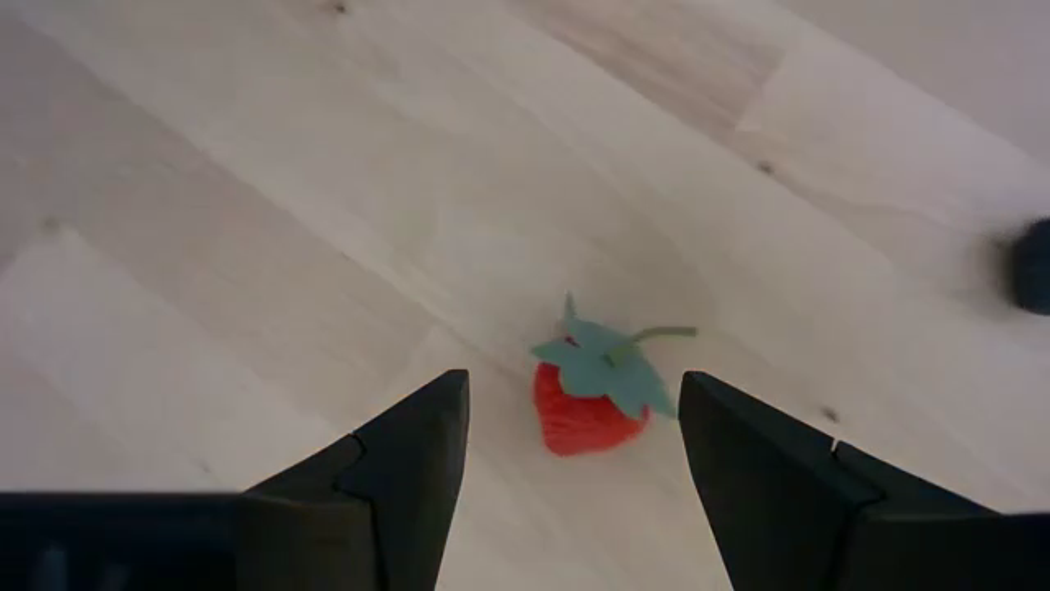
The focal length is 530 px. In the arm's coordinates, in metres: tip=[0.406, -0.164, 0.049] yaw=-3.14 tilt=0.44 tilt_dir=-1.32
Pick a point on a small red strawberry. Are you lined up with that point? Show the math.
Small red strawberry: pixel (599, 386)
Going straight down, the gripper lands at: (582, 380)
Error right in the picture ≈ 0.005 m
Error up in the picture ≈ -0.001 m
Picture right, in the arm's axes = (cos(yaw), sin(yaw)) = (cos(-3.14), sin(-3.14)) = (-1.000, -0.002)
Picture up, in the arm's axes = (-sin(yaw), cos(yaw)) = (0.002, -1.000)
Move = error right × picture right + error up × picture up = 0.005 × (-1.000, -0.002) + (-0.001) × (0.002, -1.000) = (-0.005, 0.001) m
New position = tip + move = (0.406, -0.164) + (-0.005, 0.001) = (0.401, -0.163) m
Distance to move = √((-0.005)² + 0.001²) = 0.005 m
Lined up (within 0.02 m)? 0.005 < 0.02, so yes
